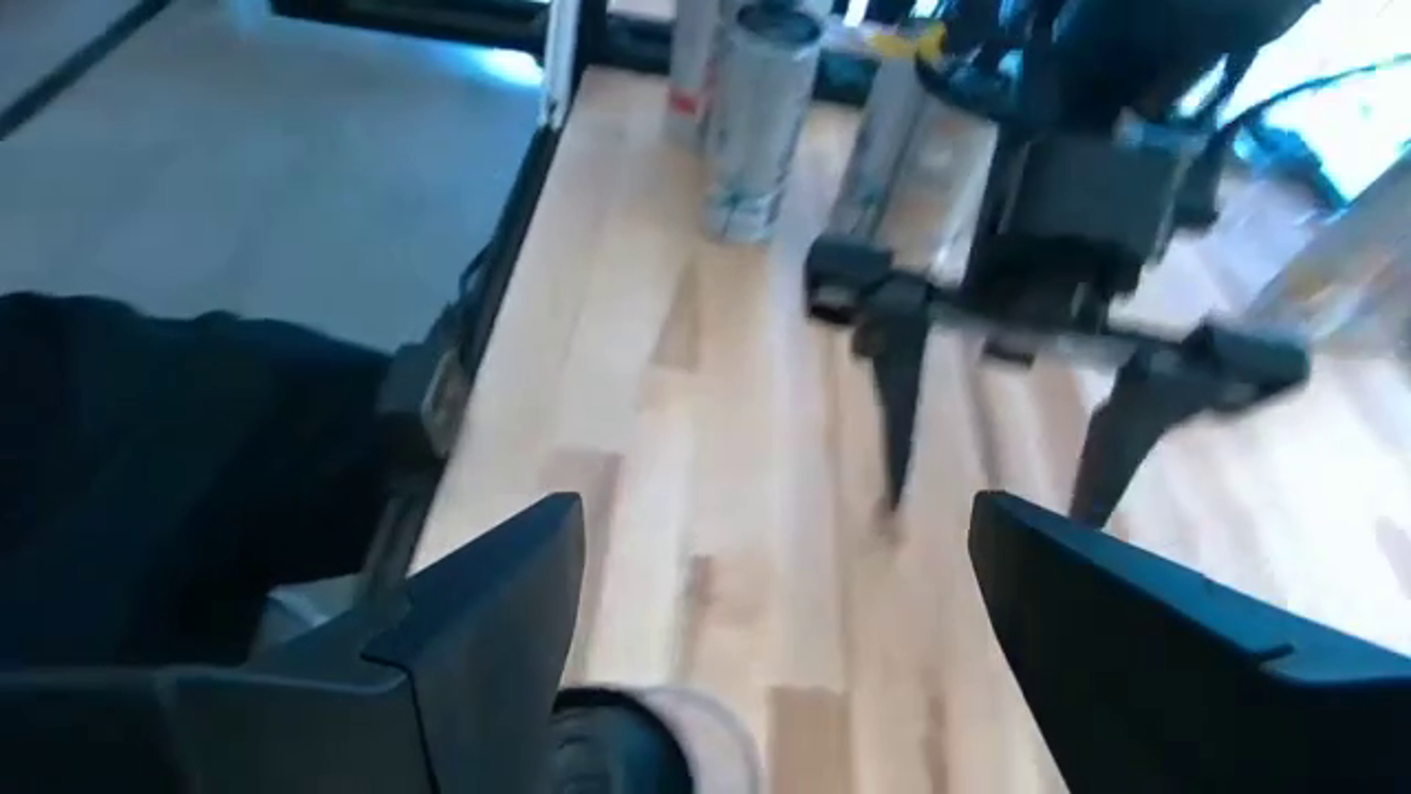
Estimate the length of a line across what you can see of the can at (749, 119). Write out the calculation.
True size ≈ 6.1 cm
Opposite edges: (710, 112), (801, 130)
Apparent size = sqrt((801 - 710)^2 + (130 - 112)^2) = 93 px
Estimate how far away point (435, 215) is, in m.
1.762
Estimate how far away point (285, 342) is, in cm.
52.0
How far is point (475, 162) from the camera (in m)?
1.915
